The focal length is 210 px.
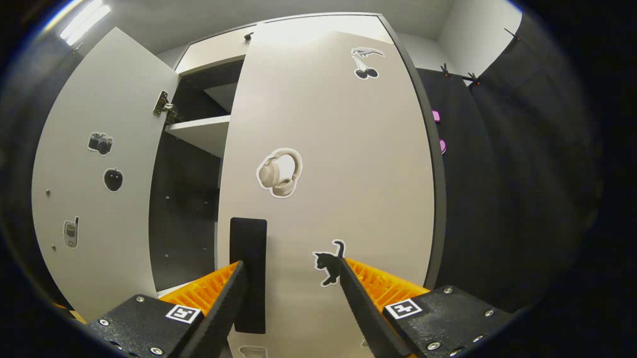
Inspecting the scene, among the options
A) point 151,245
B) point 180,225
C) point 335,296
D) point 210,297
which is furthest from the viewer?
point 180,225

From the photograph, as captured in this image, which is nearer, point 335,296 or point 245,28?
point 335,296

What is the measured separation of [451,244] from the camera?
589 millimetres

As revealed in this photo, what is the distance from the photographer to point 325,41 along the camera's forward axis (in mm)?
280

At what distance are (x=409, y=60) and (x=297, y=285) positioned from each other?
1.375 ft

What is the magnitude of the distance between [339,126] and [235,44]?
34.5 cm

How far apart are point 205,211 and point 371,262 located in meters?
0.499

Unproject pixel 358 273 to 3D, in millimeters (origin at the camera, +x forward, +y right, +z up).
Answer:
(131, 32, -78)

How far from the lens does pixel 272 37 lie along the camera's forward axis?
0.288 m

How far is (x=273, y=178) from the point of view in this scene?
0.770ft

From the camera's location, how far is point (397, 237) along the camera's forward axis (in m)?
0.217

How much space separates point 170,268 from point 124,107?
422mm

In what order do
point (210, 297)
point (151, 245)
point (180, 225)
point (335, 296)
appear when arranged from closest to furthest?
point (210, 297) < point (335, 296) < point (151, 245) < point (180, 225)

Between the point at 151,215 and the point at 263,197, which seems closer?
the point at 263,197

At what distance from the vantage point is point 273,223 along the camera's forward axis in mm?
225

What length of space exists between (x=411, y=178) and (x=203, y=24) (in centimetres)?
222.1

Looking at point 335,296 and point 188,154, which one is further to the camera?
point 188,154

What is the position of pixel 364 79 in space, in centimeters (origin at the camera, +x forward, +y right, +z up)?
(25.8, 7.4, 16.3)

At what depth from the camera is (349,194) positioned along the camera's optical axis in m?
0.229

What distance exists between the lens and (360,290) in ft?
0.350

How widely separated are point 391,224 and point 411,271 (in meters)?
0.079

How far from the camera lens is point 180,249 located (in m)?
0.395

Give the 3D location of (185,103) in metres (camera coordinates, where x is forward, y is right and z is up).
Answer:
(0.383, -0.322, 0.211)
